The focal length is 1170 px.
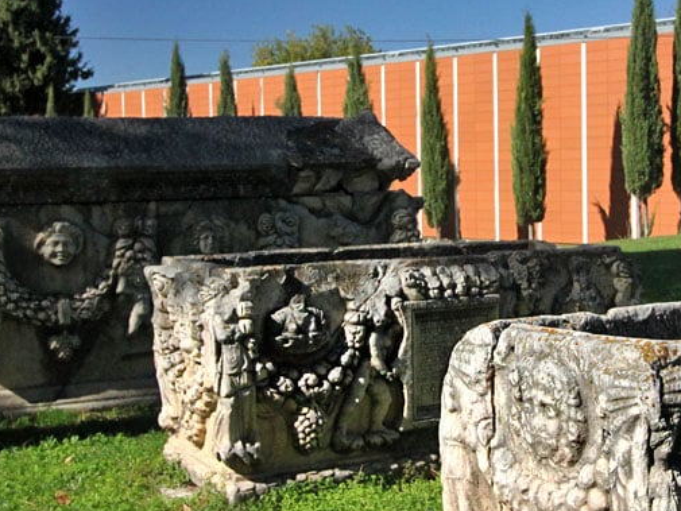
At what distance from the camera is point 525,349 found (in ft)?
12.4

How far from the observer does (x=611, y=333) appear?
4316 millimetres

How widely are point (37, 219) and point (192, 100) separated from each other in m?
31.0

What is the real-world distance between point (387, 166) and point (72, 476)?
3.61 meters

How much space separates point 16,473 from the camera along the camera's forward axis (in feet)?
21.9

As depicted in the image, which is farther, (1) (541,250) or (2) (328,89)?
(2) (328,89)

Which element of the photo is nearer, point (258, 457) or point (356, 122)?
point (258, 457)

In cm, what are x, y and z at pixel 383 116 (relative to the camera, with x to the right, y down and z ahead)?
(117, -370, 3127)

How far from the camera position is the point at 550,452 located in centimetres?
364

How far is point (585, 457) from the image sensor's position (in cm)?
354

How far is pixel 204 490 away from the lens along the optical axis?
19.8 ft

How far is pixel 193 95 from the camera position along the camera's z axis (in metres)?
38.7

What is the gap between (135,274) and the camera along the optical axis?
8277mm

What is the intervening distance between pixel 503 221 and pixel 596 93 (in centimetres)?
411

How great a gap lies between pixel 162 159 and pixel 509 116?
20.2m

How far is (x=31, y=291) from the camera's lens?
8.08 meters

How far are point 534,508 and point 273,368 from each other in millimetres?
2351

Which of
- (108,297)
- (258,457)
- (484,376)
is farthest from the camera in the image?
(108,297)

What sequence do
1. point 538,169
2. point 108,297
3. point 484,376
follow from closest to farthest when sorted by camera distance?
point 484,376
point 108,297
point 538,169

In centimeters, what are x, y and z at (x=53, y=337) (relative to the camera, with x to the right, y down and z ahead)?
(-192, 56, 819)

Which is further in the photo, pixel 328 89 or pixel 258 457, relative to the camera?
pixel 328 89

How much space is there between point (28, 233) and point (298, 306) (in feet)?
9.84

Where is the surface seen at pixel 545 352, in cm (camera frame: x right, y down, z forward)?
(66, 31, 370)
